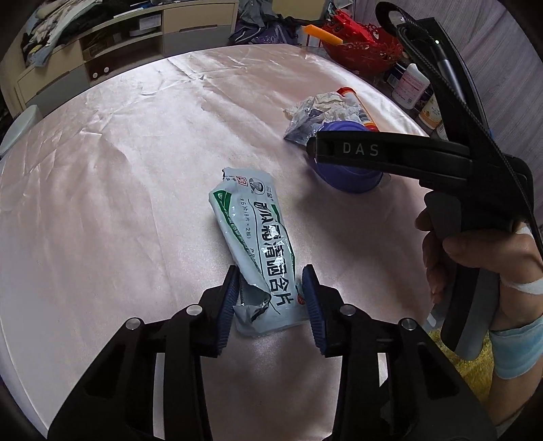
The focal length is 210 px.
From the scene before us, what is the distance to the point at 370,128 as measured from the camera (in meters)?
0.204

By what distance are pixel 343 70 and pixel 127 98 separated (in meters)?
0.376

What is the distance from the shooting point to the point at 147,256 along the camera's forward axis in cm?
12.2

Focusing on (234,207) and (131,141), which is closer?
(234,207)

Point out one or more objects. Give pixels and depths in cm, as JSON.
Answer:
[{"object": "pink tabletop", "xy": [119, 204], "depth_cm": 13.4}]

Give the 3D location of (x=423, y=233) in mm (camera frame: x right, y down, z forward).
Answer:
(161, 16, 181)

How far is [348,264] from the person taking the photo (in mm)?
149

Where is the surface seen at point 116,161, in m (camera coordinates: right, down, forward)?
(-0.146, -0.054, 0.151)

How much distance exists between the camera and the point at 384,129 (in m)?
0.257

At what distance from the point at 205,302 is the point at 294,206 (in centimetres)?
10.2

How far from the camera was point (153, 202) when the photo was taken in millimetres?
141

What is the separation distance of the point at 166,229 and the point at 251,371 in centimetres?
11.1

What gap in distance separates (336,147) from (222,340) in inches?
4.54

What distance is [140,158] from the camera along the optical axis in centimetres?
15.7

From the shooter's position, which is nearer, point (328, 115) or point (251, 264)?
point (251, 264)

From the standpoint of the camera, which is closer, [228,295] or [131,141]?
[228,295]

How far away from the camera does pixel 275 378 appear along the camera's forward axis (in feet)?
0.335

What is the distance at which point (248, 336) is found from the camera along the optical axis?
113 mm
